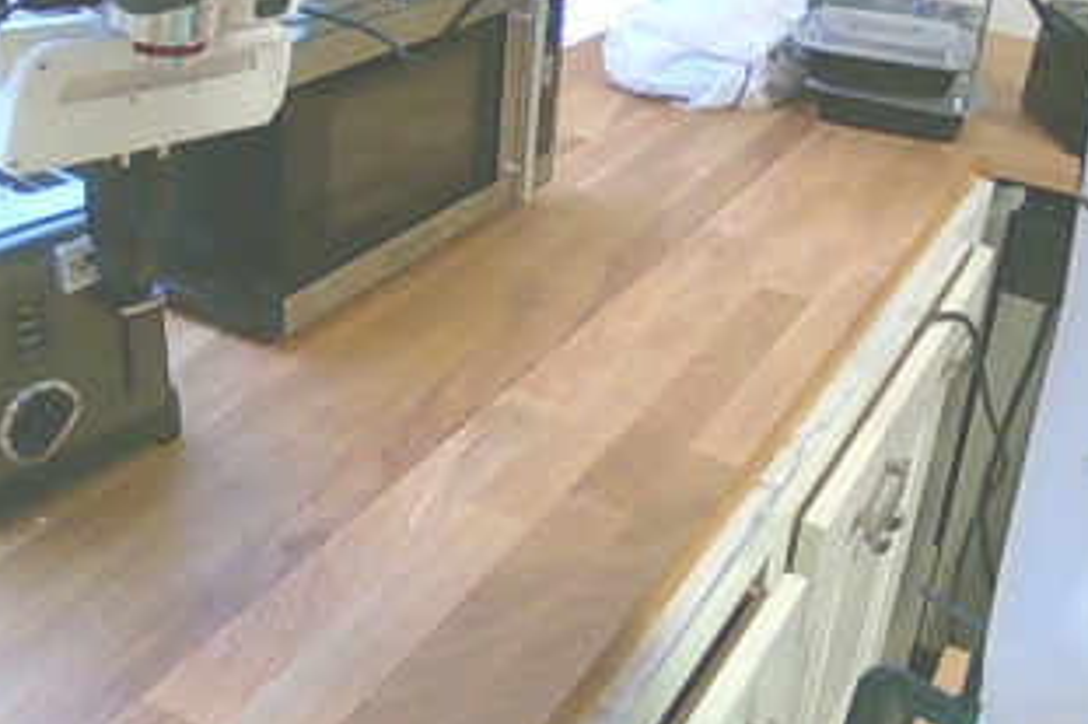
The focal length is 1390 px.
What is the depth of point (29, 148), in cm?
73.6
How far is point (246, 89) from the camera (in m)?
0.85
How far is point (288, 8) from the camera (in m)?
0.83
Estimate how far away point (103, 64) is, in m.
0.75
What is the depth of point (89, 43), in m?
0.74
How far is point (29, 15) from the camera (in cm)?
71.4
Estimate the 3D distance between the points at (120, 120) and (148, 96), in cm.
2.1
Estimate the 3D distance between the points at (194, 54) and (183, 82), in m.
0.03
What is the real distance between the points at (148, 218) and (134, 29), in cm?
14.1
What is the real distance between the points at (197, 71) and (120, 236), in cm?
11.0
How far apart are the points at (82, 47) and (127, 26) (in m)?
0.03
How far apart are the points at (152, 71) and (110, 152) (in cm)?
5.3
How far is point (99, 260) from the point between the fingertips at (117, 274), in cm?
1.5
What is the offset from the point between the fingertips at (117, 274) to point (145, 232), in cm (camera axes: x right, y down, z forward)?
2.2, -2.5, -1.4
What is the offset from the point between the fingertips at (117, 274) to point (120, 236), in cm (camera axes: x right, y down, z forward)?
1.3, -2.3, -2.9
